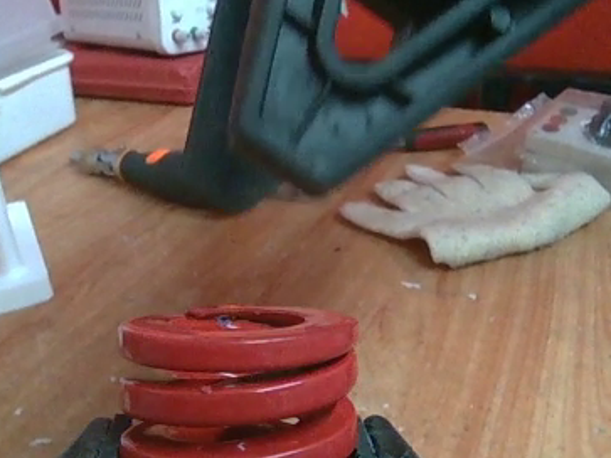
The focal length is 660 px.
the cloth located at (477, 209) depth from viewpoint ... 42.9 cm
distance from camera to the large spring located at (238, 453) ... 6.5 cm
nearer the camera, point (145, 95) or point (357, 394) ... point (357, 394)
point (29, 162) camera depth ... 56.7 cm
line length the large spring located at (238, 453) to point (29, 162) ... 56.3 cm
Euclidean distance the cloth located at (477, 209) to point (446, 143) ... 12.5 cm
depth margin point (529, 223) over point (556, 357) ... 7.5 cm
